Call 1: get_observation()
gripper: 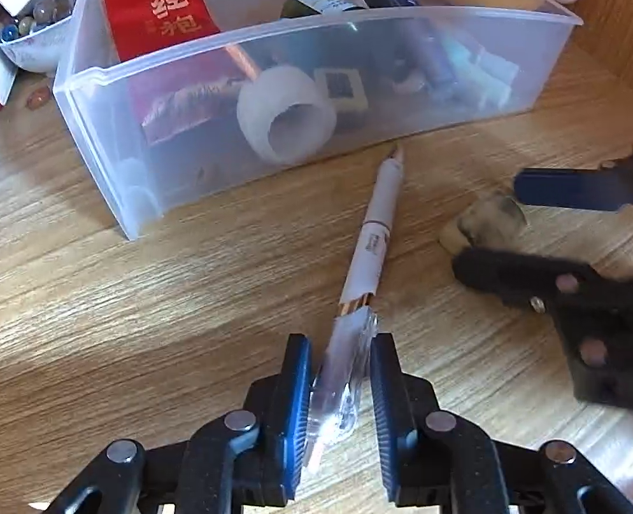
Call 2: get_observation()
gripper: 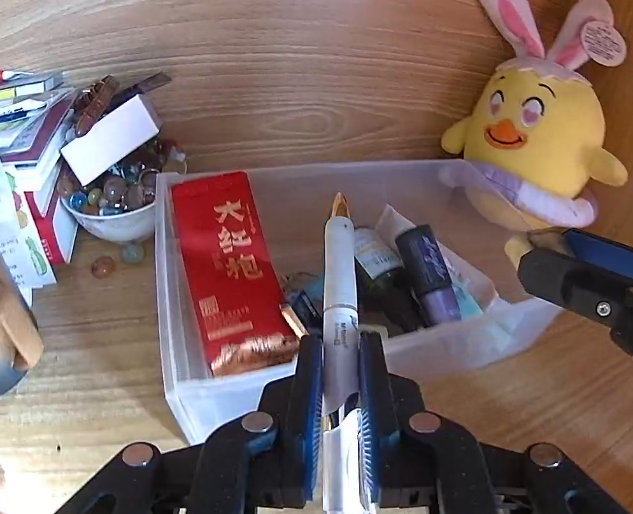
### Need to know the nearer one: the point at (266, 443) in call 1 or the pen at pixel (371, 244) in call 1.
the point at (266, 443) in call 1

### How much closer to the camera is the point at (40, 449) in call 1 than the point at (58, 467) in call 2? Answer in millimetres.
62 millimetres

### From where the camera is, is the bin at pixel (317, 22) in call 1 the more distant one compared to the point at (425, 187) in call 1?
no

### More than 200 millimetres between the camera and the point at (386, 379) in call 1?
no

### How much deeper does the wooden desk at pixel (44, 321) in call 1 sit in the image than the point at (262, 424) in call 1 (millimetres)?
roughly 50 millimetres

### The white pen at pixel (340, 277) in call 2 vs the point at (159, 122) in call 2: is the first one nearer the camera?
yes

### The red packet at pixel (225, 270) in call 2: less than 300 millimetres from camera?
yes

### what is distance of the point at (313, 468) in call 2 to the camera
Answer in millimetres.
roughly 74 millimetres

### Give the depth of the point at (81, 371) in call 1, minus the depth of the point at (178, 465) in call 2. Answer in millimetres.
52 millimetres

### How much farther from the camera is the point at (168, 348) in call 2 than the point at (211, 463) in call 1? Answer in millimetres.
89 millimetres

